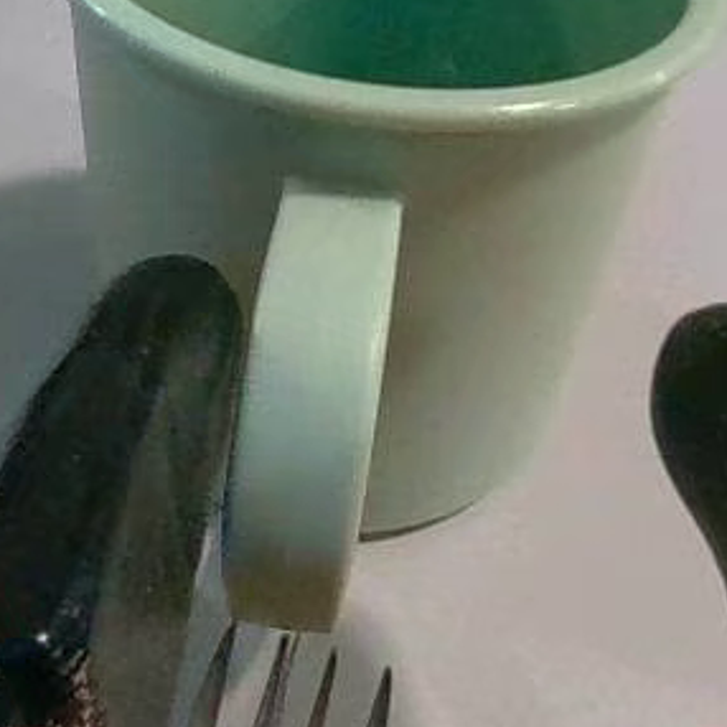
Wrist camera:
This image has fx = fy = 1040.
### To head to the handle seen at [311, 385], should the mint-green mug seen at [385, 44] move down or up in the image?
Down

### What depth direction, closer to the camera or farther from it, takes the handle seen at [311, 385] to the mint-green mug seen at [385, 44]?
Farther

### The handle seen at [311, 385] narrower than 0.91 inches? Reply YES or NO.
YES

